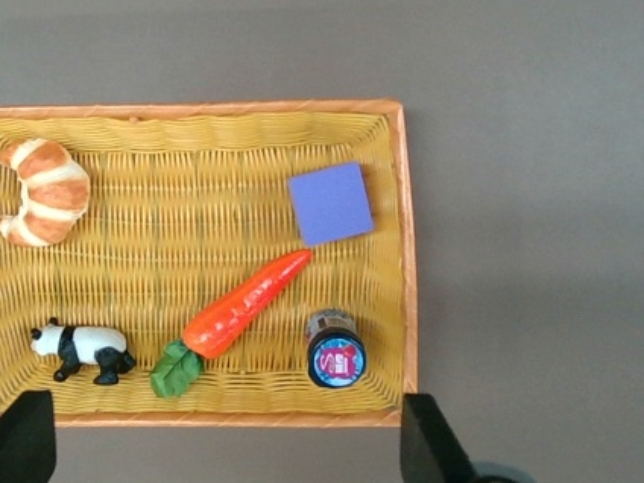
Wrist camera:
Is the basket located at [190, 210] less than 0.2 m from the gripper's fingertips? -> No
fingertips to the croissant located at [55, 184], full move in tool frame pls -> Left by 0.175 m, up by 0.049 m and forward by 0.360 m
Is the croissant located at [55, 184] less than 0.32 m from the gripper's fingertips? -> No
